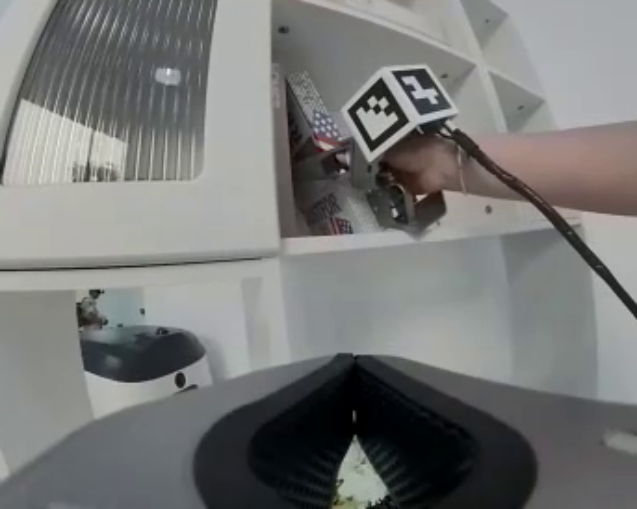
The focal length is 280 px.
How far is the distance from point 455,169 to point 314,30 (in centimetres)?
28.8

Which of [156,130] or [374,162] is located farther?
[374,162]

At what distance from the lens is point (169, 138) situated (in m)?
0.208

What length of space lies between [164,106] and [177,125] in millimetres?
23

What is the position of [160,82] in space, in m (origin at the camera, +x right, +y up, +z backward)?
(-0.144, 0.148, -0.207)

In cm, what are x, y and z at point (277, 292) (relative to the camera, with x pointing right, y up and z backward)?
(-3.5, -3.3, -23.9)

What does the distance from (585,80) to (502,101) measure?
23.2cm

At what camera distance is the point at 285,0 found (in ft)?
0.896

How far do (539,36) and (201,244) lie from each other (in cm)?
91.2

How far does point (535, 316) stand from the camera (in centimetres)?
62.2

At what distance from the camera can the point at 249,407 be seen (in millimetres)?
74

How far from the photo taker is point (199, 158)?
0.702ft

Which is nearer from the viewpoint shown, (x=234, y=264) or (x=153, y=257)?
(x=153, y=257)

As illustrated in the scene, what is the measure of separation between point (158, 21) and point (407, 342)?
79.1 cm

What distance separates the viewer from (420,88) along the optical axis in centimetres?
22.3

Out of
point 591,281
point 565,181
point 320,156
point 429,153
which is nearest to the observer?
point 565,181

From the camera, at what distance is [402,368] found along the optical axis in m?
0.097

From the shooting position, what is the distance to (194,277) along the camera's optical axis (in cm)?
21.4

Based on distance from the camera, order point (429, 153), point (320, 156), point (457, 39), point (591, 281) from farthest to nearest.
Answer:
point (591, 281) > point (457, 39) > point (320, 156) > point (429, 153)

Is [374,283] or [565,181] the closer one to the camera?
[565,181]

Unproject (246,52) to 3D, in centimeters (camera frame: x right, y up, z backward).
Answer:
(-7.4, 19.2, -22.8)

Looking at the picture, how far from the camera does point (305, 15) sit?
30.0 cm

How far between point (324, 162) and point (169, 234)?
0.193 metres
